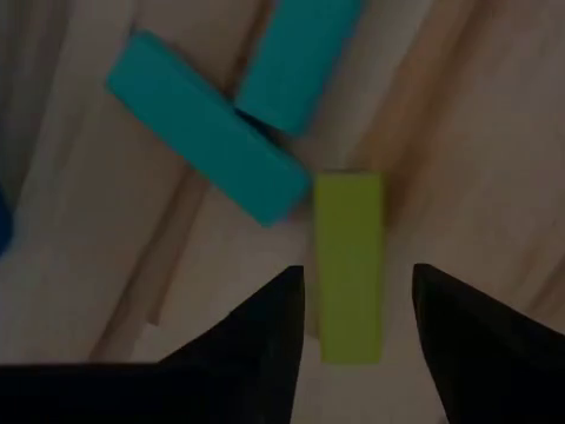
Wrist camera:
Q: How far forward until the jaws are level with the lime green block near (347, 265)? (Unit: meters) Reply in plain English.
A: Ignoring sideways offset, the lime green block near (347, 265) is ahead of the fingertips along the tool axis by 0.025 meters.
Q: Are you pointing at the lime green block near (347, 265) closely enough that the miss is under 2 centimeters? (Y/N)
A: Y.
